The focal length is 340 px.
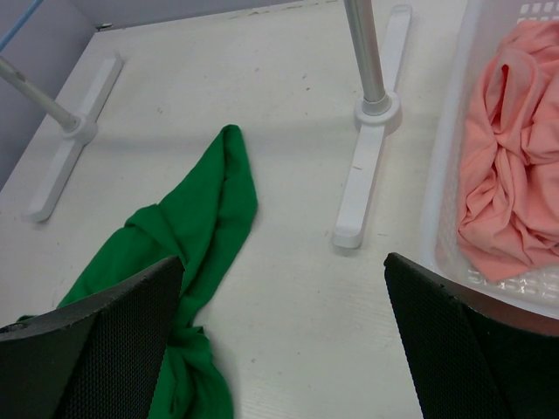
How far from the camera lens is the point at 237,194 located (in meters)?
0.447

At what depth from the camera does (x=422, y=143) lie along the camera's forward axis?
0.411 metres

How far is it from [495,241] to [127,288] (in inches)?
11.78

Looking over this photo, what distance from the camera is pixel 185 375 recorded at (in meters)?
0.339

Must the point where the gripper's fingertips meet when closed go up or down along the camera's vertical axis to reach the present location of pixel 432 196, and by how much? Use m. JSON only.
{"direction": "up", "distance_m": 0.032}

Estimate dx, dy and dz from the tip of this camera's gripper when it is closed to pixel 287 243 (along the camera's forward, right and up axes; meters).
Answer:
(0.261, 0.003, -0.017)

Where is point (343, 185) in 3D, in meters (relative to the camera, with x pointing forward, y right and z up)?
(0.420, 0.070, 0.036)

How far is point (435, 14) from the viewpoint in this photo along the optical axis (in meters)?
0.492

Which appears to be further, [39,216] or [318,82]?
[39,216]

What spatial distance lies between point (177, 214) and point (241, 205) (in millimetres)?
91

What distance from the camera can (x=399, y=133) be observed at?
42.6 centimetres

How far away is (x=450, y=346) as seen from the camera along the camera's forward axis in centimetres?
9.3

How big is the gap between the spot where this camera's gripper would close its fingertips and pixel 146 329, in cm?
6.1

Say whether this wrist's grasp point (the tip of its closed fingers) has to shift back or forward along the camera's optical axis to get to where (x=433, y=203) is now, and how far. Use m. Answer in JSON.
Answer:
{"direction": "forward", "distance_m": 0.119}

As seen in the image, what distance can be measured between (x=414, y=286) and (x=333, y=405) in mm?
259

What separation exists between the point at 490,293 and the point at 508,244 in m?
0.052

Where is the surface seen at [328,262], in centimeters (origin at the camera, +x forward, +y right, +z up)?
(38.5, 4.7, -5.3)

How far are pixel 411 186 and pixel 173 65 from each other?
0.499 metres

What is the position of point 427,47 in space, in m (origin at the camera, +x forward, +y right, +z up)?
(0.471, 0.195, 0.232)

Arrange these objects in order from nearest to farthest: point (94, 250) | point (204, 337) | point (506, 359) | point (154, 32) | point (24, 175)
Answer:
point (506, 359), point (204, 337), point (94, 250), point (24, 175), point (154, 32)

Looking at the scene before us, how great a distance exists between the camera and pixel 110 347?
0.297 ft

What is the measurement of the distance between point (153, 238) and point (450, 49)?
46.6 cm

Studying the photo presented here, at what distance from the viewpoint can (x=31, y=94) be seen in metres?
0.527

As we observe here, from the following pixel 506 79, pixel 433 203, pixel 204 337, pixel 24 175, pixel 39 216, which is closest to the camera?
pixel 433 203

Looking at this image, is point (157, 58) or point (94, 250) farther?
point (157, 58)

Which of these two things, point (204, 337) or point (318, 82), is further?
point (318, 82)

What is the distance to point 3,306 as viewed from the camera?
51.2 cm
